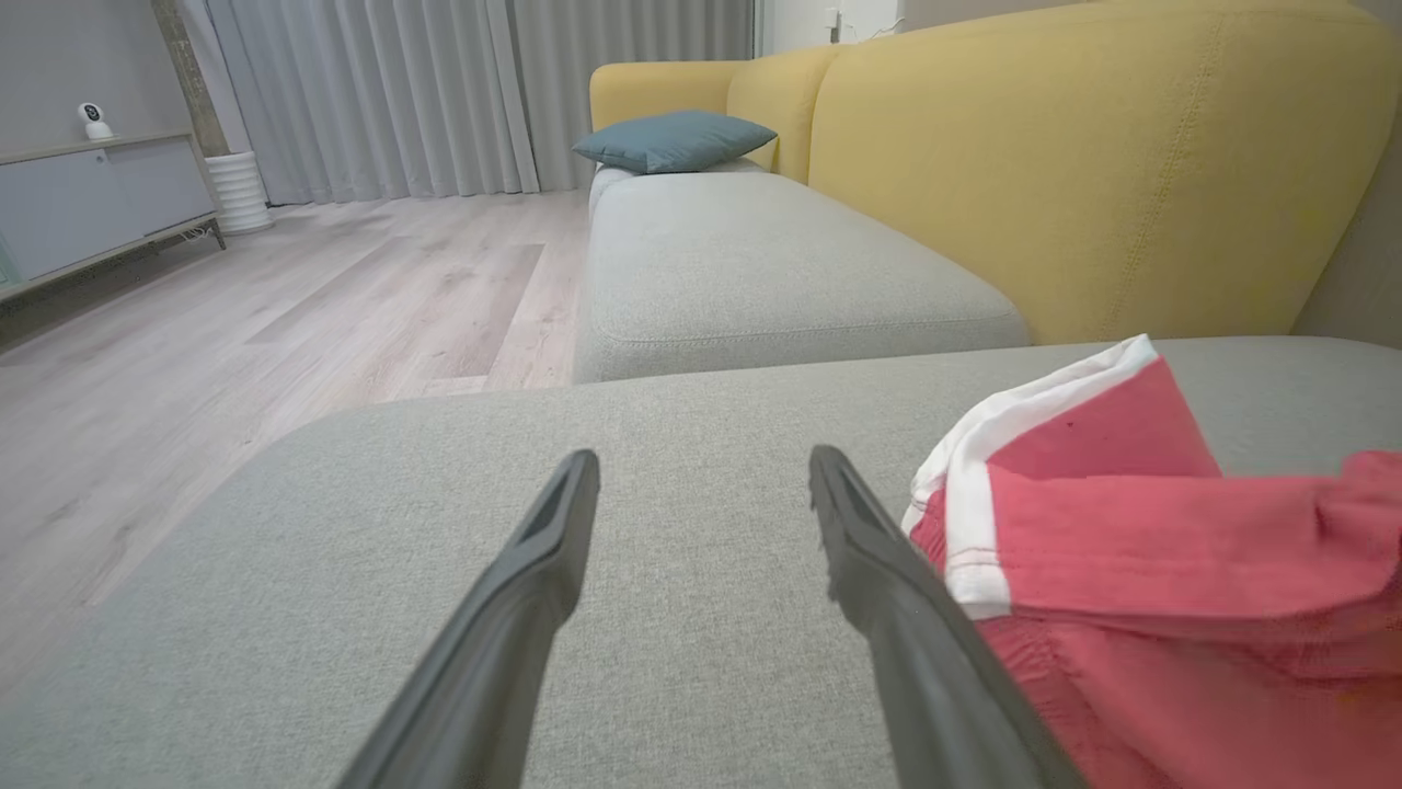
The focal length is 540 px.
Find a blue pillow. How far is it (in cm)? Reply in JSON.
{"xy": [674, 140], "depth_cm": 153.2}
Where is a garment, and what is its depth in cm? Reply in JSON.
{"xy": [1149, 570], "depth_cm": 15.9}
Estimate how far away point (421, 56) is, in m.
2.95
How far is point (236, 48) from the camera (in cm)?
279.1
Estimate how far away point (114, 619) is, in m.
0.25
